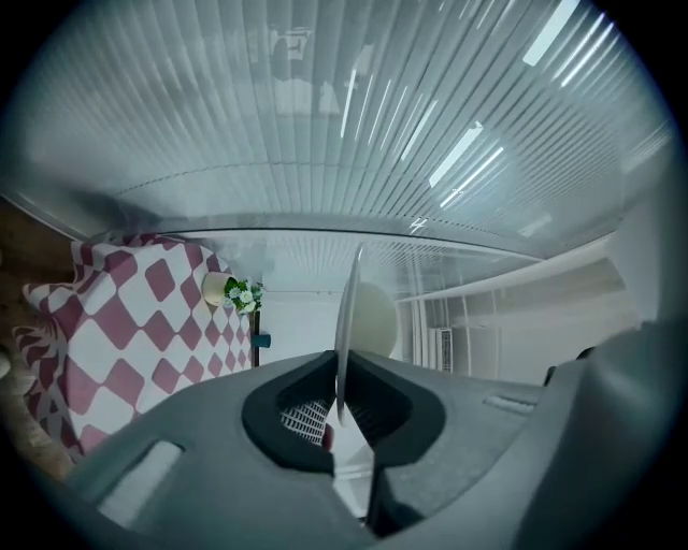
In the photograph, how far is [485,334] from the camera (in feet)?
6.001

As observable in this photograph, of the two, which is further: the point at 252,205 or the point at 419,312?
the point at 419,312

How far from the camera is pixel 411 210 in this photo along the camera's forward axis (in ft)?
1.144

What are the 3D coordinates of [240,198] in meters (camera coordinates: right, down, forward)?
(-0.219, -0.163, 0.295)

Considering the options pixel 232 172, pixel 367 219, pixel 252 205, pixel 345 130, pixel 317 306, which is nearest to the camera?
pixel 345 130

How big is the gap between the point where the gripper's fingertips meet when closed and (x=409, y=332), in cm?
318.8

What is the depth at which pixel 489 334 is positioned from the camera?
175.6cm

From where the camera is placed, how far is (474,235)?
1.441ft

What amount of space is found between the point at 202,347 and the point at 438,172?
70.9 centimetres

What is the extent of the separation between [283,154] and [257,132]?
0.052 meters

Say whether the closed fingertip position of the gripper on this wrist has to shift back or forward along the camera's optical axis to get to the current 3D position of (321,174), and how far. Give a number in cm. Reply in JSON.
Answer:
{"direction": "forward", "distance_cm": 15.0}

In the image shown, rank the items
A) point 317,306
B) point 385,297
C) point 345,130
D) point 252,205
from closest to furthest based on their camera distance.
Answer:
point 385,297 → point 345,130 → point 252,205 → point 317,306

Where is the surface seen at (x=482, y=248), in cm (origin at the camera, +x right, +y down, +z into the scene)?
(52.6, -9.6, 49.8)

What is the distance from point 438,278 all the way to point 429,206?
0.872 metres

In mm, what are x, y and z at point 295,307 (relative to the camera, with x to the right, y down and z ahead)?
(-749, 534, 2469)

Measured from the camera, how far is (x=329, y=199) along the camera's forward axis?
324 millimetres

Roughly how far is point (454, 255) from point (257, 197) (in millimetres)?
730

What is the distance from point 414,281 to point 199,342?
48.07 inches

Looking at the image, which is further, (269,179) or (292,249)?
(292,249)

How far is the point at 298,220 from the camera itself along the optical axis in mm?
381

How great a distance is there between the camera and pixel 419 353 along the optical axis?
8.069 ft

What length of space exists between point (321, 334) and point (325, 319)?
0.252 meters

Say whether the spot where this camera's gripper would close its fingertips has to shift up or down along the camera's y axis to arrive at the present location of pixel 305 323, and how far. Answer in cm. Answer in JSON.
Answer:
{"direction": "down", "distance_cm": 74.1}

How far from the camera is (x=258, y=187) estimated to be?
0.274 meters

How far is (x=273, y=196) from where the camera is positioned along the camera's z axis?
30.3 cm

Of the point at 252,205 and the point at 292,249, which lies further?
the point at 292,249

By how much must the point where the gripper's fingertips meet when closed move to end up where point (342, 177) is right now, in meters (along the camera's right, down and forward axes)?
(-0.008, -0.228, 0.159)
